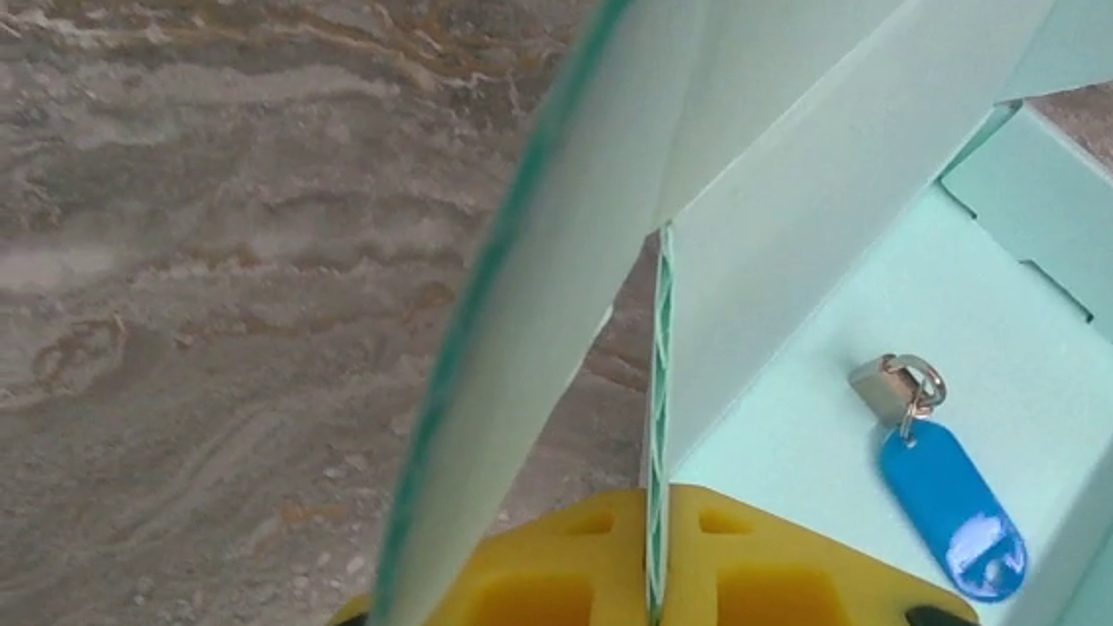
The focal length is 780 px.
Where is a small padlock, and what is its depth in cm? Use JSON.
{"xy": [899, 388], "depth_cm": 20.2}
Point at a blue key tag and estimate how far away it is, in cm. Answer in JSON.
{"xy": [970, 536], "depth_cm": 19.3}
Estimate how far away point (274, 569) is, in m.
0.181
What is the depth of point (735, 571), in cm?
6.8
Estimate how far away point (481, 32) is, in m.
0.240
